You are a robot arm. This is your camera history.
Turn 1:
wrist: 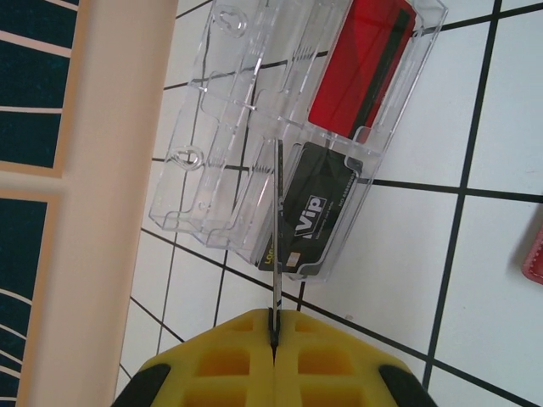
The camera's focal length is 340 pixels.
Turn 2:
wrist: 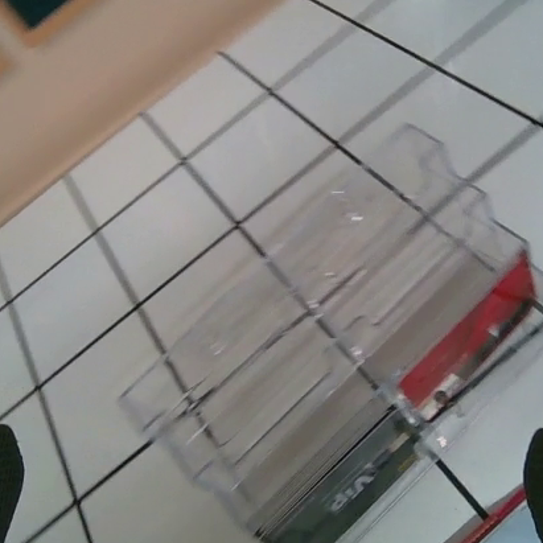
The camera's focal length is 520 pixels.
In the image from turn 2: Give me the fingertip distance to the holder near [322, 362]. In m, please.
approx. 0.236 meters
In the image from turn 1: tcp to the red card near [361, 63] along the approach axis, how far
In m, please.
approx. 0.158 meters
